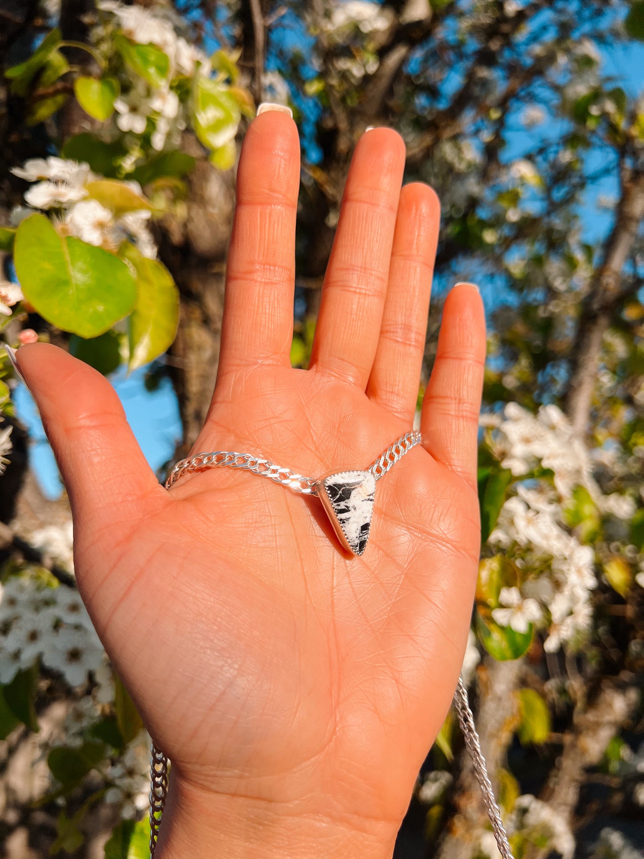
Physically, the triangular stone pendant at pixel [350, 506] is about three centimetres in length.
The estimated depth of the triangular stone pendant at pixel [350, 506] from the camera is twenty-seven centimetres.
